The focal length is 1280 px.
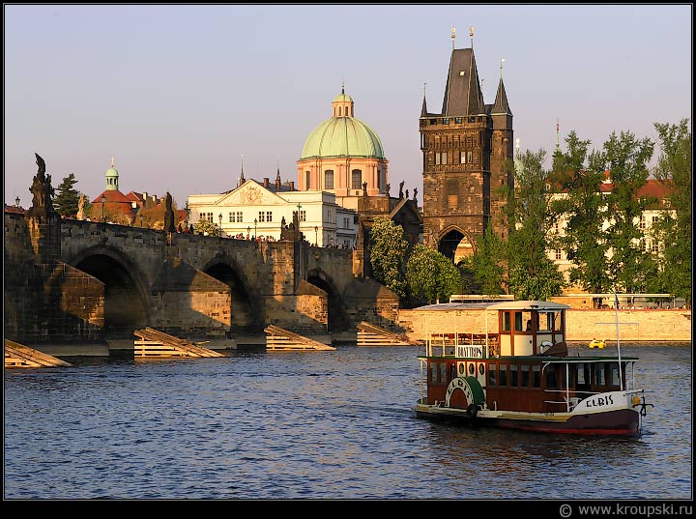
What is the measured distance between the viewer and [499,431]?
5128cm

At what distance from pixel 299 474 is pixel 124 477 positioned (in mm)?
5685

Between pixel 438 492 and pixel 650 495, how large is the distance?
6.26 m

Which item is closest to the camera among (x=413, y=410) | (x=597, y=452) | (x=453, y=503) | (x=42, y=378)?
(x=453, y=503)

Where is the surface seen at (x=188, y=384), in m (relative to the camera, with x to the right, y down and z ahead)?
(-9.06, 7.06, 72.56)

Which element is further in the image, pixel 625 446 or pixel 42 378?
pixel 42 378

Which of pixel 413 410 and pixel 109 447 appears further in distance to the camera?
pixel 413 410

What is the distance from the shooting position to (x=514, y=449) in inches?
1831

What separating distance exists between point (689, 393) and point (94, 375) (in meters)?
33.6

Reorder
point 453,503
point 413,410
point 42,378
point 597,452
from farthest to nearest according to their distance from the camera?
1. point 42,378
2. point 413,410
3. point 597,452
4. point 453,503

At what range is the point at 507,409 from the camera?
5188 centimetres

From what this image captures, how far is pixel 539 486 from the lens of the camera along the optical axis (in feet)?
129

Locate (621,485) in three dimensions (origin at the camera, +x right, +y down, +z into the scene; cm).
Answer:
(841, 696, 3944)

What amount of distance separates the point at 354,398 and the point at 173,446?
19093 millimetres

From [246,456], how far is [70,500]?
10176 mm

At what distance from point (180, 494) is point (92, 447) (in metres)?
10.5

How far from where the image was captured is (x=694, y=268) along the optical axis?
36.2 m

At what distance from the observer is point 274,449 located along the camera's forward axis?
47844 millimetres

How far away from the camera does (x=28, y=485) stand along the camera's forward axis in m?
39.8

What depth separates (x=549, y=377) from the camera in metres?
50.6

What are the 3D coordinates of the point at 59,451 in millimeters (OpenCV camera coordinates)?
(-10530, 7020, 46750)

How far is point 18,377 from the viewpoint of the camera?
2817 inches

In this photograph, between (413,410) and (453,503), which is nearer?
(453,503)
